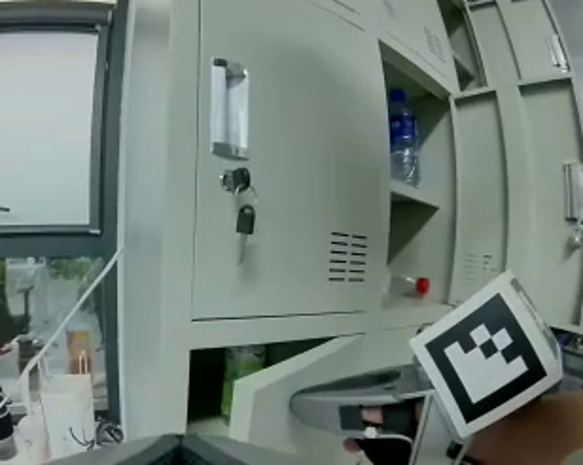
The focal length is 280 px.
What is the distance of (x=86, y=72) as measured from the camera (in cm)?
77.9

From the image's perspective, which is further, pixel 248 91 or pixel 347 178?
pixel 347 178

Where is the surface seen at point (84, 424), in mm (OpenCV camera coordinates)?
(-506, 497, 494)

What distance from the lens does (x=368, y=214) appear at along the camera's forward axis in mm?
413

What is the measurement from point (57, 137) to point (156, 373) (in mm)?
896

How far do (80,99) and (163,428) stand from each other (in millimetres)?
1022

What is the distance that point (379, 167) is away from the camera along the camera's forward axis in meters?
0.432

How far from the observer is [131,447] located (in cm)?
6.9

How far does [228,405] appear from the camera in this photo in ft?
1.400

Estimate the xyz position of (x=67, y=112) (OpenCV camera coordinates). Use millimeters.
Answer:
(-681, -445, 740)

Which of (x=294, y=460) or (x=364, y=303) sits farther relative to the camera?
(x=364, y=303)

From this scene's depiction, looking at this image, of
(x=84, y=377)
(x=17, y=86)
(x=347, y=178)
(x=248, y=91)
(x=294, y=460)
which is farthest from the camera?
(x=17, y=86)

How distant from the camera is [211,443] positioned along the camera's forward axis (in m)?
0.083

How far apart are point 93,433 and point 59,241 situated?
2.032 feet

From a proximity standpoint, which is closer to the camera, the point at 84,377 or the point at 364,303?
the point at 364,303

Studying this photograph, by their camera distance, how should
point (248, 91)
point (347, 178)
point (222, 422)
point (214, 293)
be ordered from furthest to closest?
point (222, 422) > point (347, 178) > point (248, 91) > point (214, 293)

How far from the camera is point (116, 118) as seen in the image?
80.9 cm

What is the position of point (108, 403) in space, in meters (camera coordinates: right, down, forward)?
(-0.621, 0.614, 0.755)

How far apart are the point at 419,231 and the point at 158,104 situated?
594 mm

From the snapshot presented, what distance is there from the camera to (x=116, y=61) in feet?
2.663

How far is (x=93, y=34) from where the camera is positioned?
0.795 m

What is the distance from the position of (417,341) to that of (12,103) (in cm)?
116.0

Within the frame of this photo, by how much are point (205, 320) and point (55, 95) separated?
978 millimetres
